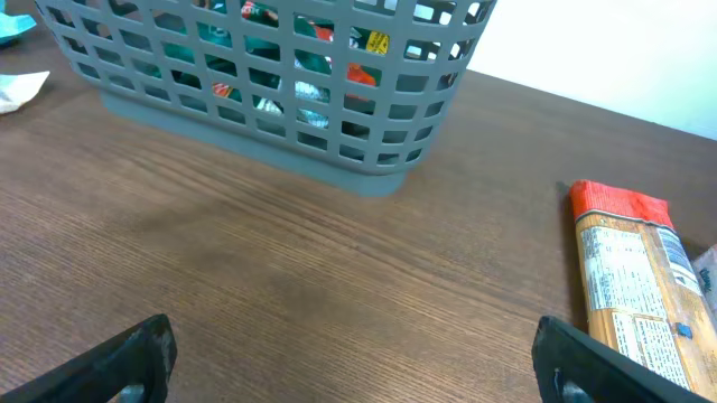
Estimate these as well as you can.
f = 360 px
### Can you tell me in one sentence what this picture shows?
A grey-blue plastic basket with colourful packets inside stands on a brown wood-grain surface, with a red-topped package to the right and dark gripper tips at the bottom.

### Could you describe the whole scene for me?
A brown wood-grain surface fills most of the view, with a perforated grey-blue basket of colourful items near the top. A brown package with a red end and white printed labels lies on the right, and part of a teal and white item shows at the left edge. Two dark gripper fingers reach in from the bottom, with nothing held between them.

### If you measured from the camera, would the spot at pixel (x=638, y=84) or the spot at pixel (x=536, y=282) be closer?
the spot at pixel (x=536, y=282)

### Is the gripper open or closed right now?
The gripper is open.

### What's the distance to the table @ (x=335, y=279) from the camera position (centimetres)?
~27.0 cm

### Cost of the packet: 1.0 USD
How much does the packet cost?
1.0 USD

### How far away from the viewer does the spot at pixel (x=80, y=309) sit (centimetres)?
~22.8 cm

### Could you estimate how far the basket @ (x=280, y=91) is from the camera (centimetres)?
~27.1 cm

